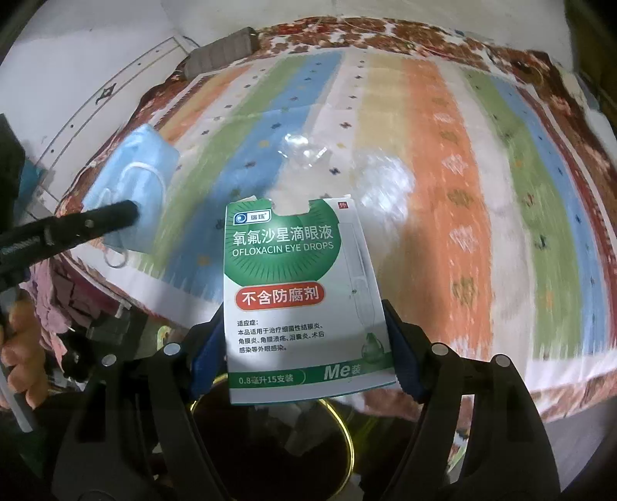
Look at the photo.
Camera-to-green-and-white eye-drop box range? In centimeters, please. Round it. Don't guess: give "can't see it" if it isn't shown. -> 10 cm
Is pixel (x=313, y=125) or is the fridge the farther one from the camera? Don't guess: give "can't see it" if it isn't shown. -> can't see it
